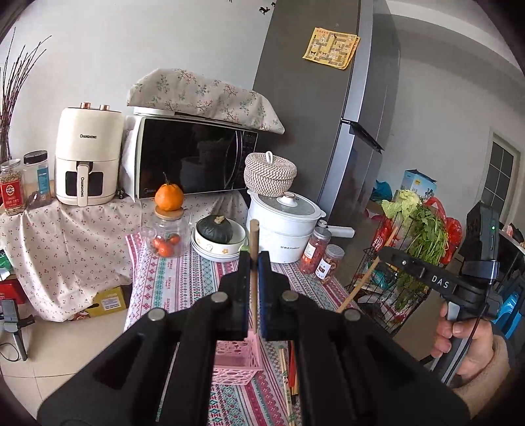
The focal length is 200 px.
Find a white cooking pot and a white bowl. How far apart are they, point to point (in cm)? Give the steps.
White cooking pot: pixel (288, 218), depth ≈ 54.3 cm
White bowl: pixel (212, 247), depth ≈ 52.9 cm
Difference in the image plane ≈ 22.2 cm
Depth difference = 54.3 − 52.9 = 1.4 cm
Total distance = √(difference in the image plane² + depth difference²) = √(22.2² + 1.4²) = 22.2 cm
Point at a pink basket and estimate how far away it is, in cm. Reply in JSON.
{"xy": [238, 360], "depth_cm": 29.6}
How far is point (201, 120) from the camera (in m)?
0.580
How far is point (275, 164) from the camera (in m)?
0.638
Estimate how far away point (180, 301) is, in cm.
39.9
